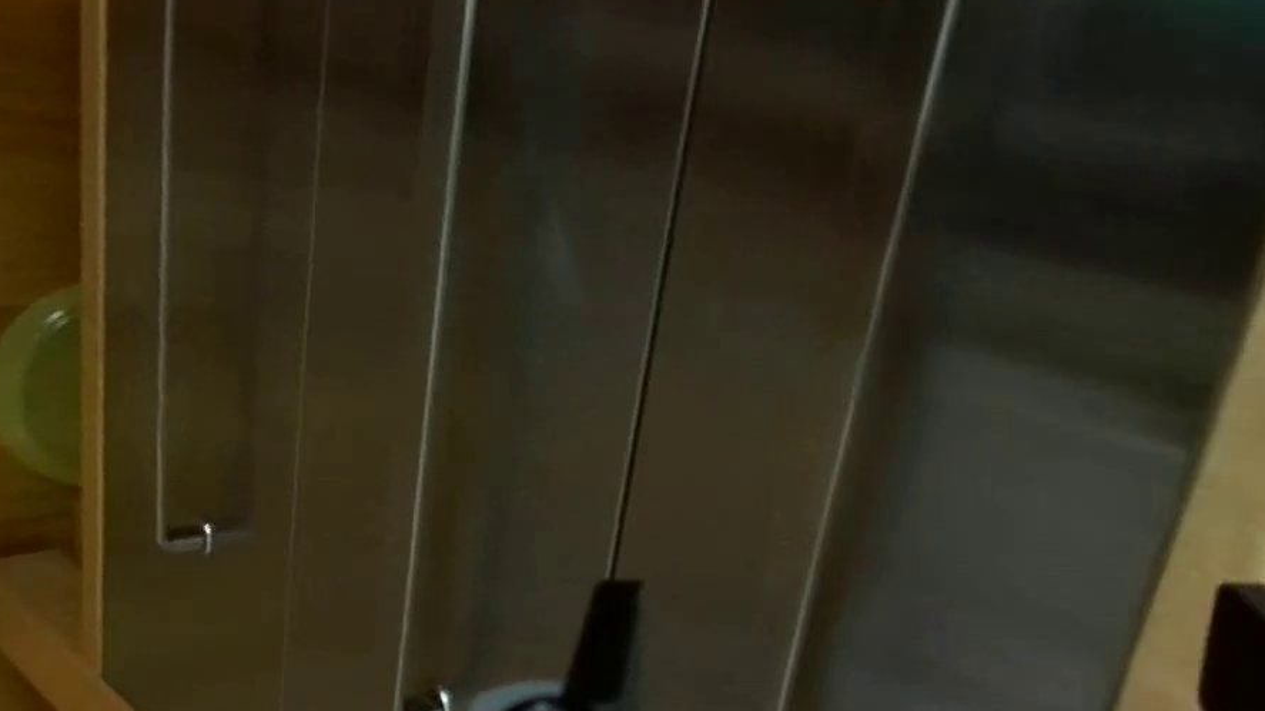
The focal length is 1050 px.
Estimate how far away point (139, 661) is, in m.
0.703
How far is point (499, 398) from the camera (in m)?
0.429
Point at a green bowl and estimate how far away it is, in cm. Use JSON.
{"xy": [42, 383], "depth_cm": 84.2}
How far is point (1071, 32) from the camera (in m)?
0.262
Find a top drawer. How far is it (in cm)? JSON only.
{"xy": [1047, 456], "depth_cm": 28.0}
